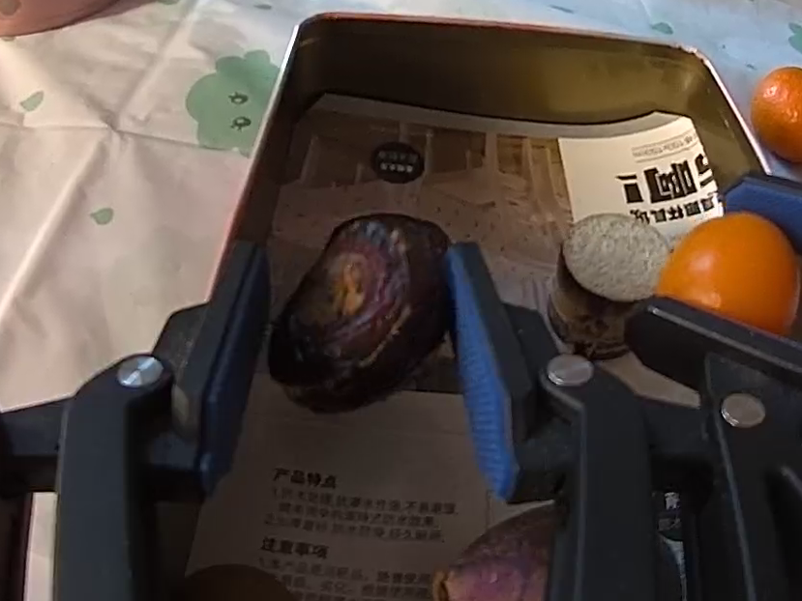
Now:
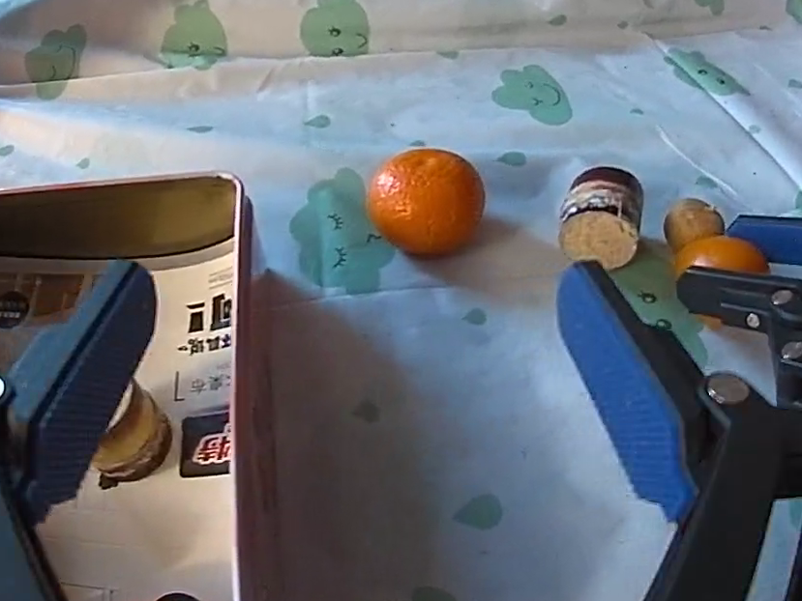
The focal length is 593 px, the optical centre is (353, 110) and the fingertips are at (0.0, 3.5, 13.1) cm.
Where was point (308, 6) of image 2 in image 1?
out of view
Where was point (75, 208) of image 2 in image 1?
[493, 55]
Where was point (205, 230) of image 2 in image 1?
[621, 103]
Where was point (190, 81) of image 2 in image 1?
out of view
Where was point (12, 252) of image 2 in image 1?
[386, 97]
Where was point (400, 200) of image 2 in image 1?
[790, 107]
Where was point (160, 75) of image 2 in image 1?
out of view
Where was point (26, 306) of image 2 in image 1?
[419, 160]
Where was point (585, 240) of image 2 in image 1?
out of view
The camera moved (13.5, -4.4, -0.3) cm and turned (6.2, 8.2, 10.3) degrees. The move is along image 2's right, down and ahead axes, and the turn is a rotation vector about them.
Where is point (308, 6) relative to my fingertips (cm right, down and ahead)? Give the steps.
Match in image 1: out of view, so can't triangulate
Estimated depth ≈ 37.6 cm
Right of the camera = (x - centre x) · depth / focal length = (308 - 353) · 37.6 / 593 = -2.9 cm
Down from the camera = (y - centre y) · depth / focal length = (6 - 110) · 37.6 / 593 = -6.6 cm
From the fingertips = (right, down, depth) - fingertips = (-2.9, -6.6, 37.6) - (0.0, 3.5, 13.1) = (-2.9, -10.1, 24.5) cm
Between the fingers? no
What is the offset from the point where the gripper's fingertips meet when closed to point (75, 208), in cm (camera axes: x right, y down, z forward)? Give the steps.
Match in image 1: (493, 55)
Lens distortion: too large to triangulate
Estimated depth ≈ 21.5 cm
Right of the camera ≈ -11.0 cm
Down from the camera ≈ 3.9 cm
From the fingertips = (right, down, depth) - fingertips = (-11.0, 3.9, 21.5) - (0.0, 3.5, 13.1) = (-11.0, 0.4, 8.4) cm
Between the fingers? no
